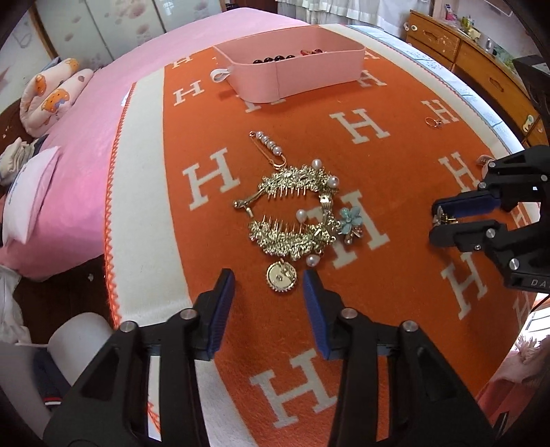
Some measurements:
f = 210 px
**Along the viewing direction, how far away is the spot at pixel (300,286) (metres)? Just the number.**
0.126

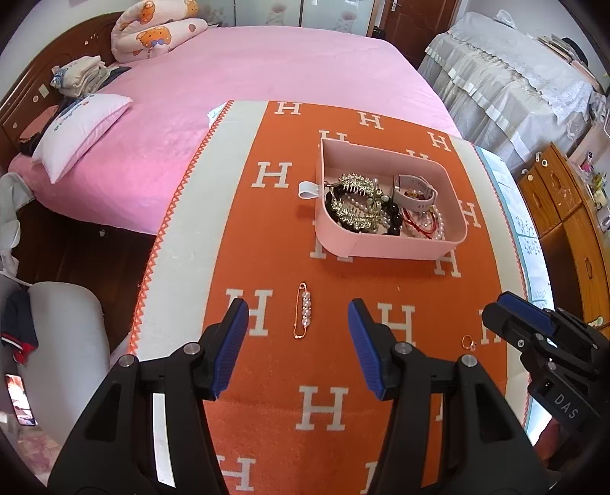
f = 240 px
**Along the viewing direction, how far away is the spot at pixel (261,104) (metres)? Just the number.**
0.374

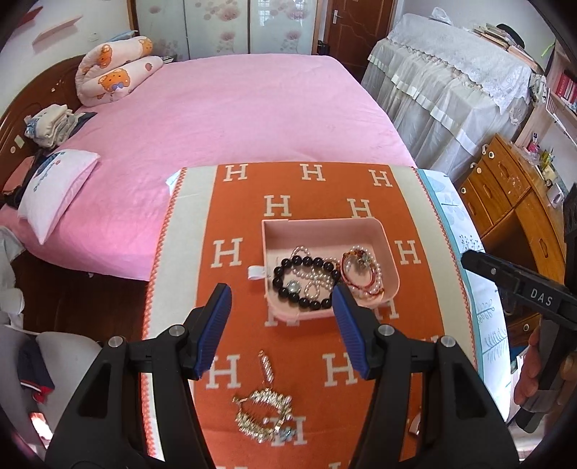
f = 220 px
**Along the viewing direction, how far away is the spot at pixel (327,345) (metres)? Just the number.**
0.256

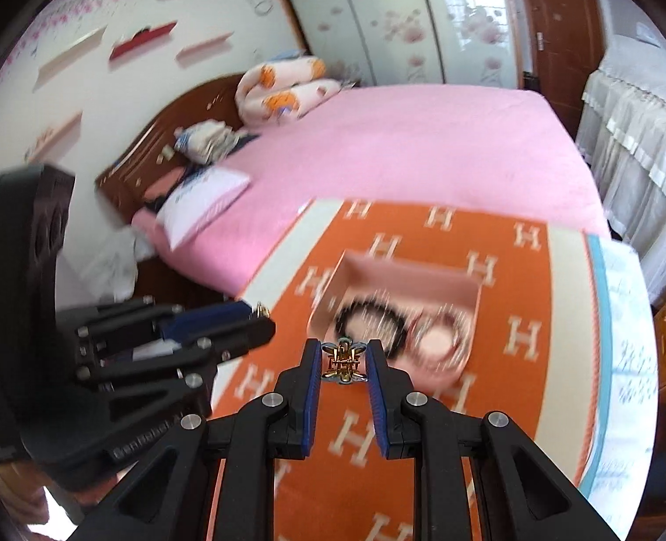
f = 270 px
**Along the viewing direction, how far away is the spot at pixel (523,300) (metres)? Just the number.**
0.276

